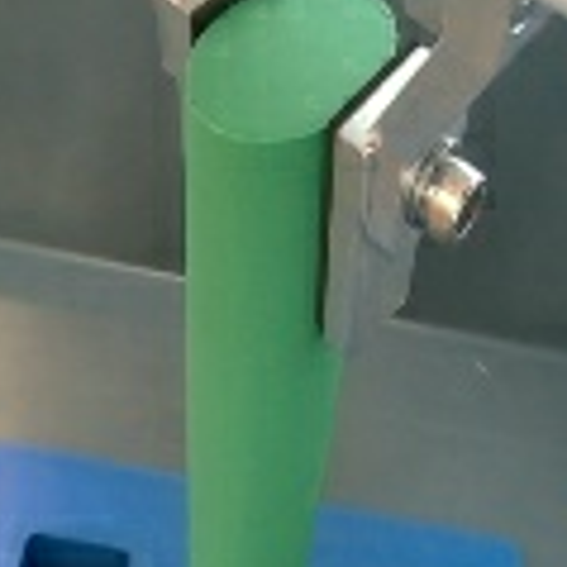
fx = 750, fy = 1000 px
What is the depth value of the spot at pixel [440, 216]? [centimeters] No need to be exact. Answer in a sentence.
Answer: The camera sees the spot at pixel [440, 216] at a depth of 11 cm.
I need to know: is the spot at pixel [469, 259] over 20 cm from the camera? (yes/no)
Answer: Yes.
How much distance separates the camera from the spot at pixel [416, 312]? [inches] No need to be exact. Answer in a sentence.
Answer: From where the picture was taken, the spot at pixel [416, 312] is about 18 in away.
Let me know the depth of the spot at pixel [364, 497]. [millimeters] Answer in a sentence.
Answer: In camera coordinates, the spot at pixel [364, 497] has a depth of 377 mm.
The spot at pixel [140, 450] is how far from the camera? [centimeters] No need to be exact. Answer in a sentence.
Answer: The z-distance from the camera to the spot at pixel [140, 450] is 38 cm.
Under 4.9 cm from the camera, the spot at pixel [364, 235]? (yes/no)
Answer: No.
